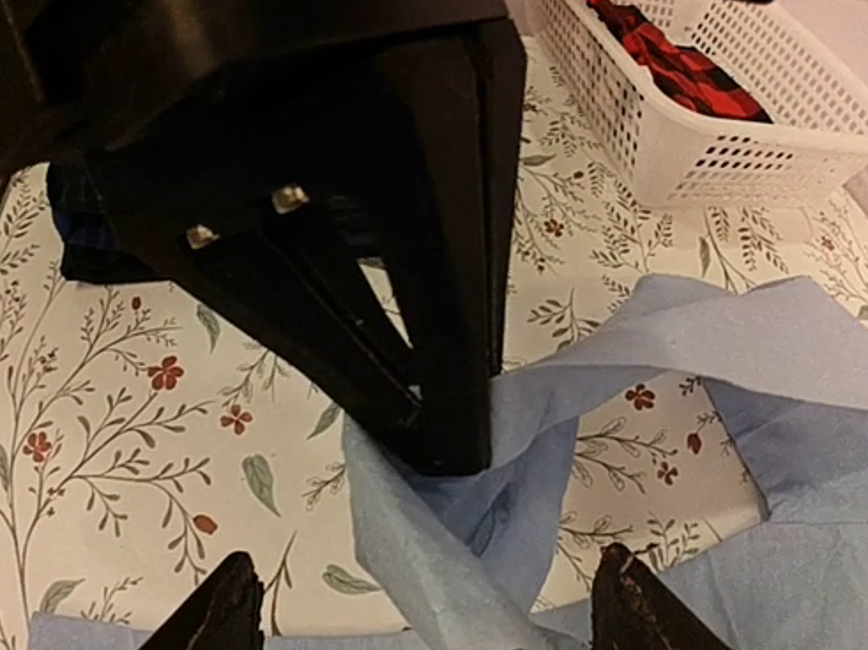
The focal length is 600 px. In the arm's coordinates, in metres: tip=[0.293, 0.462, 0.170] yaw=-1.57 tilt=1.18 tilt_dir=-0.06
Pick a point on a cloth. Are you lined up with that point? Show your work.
Cloth: pixel (858, 445)
Where the gripper would land if lowered vertically: (426, 578)
Offset right in the picture ≈ 0.290 m
Offset up in the picture ≈ 0.087 m
Picture right, in the arm's axes = (cos(yaw), sin(yaw)) = (cos(-1.57), sin(-1.57)) = (0.001, -1.000)
Picture up, in the arm's axes = (-sin(yaw), cos(yaw)) = (1.000, 0.001)
Move = offset right × picture right + offset up × picture up = 0.290 × (0.001, -1.000) + 0.087 × (1.000, 0.001) = (0.087, -0.290) m
Target = tip + move = (0.293, 0.462) + (0.087, -0.290) = (0.380, 0.172) m
Distance to move = √(0.087² + (-0.290)²) = 0.303 m
Lined up (within 0.02 m)? 0.303 ≥ 0.02, so no
